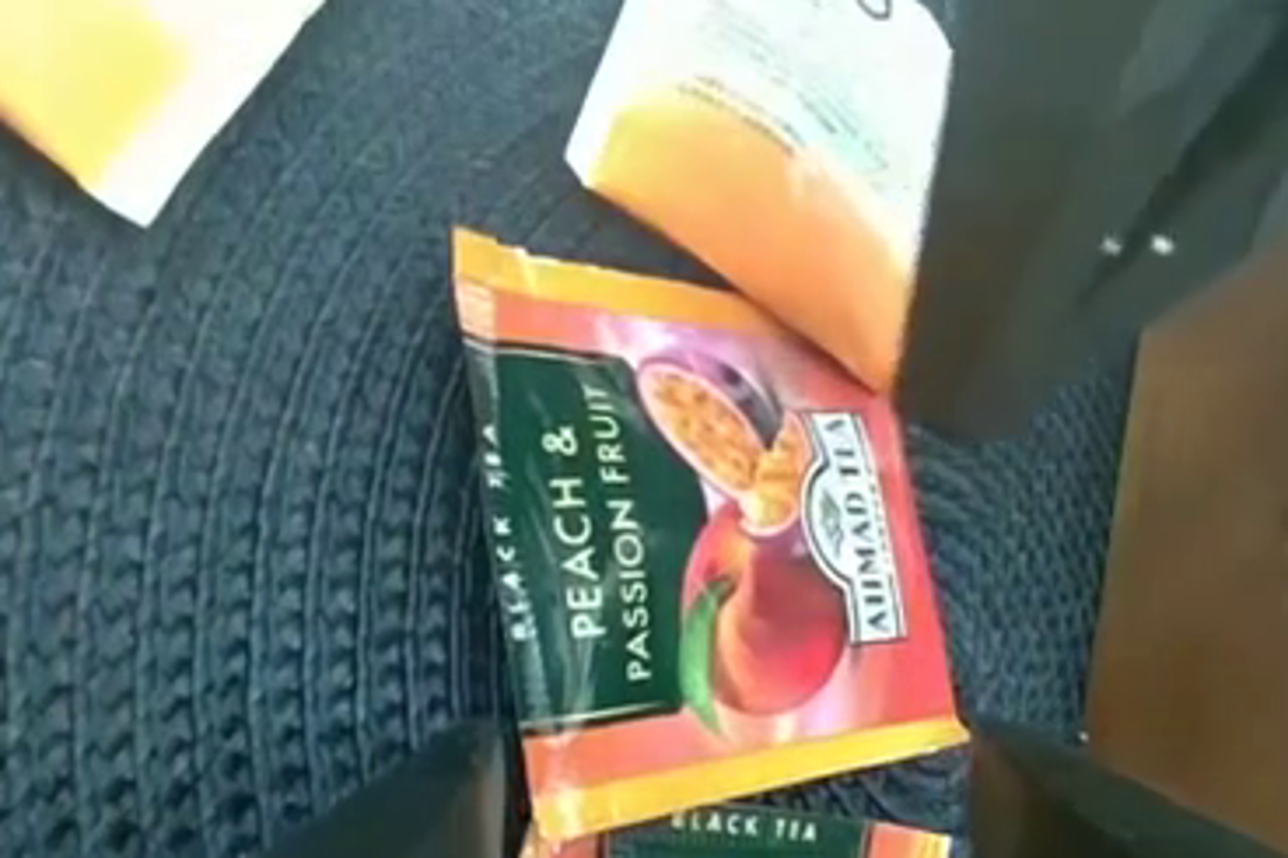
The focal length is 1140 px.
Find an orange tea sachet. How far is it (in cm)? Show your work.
Location: (722, 628)
Edge pixels: (642, 279), (753, 792)
Size in pixels = sqrt((753 - 642)**2 + (792 - 279)**2) = 525 px
Actual size ~ 6.4 cm
Depth = focal length * actual size / size in pixels = 1140 * 6.4 / 525 = 13.9 cm
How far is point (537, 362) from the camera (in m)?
0.126
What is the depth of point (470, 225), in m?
0.129
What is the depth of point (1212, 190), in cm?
11.7
